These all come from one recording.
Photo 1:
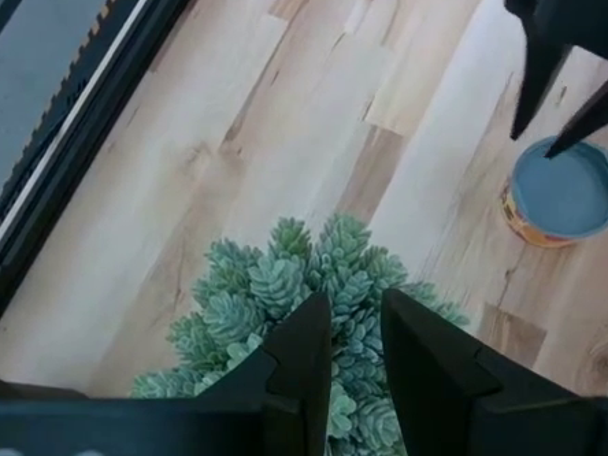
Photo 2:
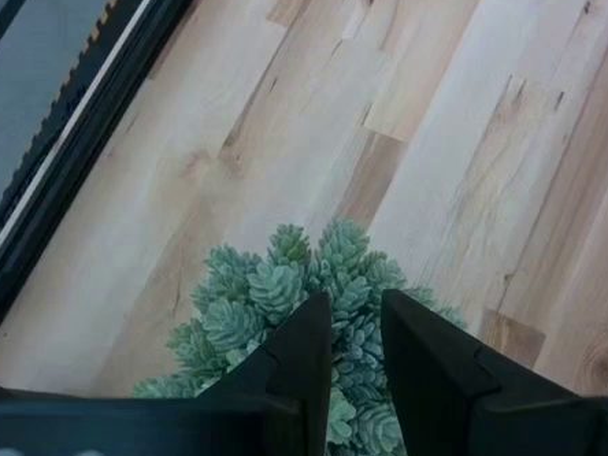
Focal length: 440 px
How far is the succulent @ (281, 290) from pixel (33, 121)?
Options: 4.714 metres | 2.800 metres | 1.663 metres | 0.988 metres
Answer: 1.663 metres
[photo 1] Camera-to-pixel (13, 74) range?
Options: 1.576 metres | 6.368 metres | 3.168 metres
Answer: 1.576 metres
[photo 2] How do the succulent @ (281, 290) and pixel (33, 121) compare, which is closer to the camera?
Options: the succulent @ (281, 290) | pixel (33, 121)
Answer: the succulent @ (281, 290)
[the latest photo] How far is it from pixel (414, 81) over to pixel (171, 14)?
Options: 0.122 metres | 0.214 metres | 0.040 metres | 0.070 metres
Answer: 0.214 metres
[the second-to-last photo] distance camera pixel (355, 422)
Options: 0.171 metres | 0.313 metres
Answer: 0.171 metres
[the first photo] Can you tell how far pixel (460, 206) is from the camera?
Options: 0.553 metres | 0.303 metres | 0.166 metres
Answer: 0.303 metres
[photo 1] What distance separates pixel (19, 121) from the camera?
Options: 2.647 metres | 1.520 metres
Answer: 1.520 metres
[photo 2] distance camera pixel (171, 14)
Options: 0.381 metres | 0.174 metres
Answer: 0.381 metres
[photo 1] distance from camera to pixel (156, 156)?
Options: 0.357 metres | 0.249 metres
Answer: 0.357 metres
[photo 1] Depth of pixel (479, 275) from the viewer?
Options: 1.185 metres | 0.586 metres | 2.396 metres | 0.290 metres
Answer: 0.290 metres
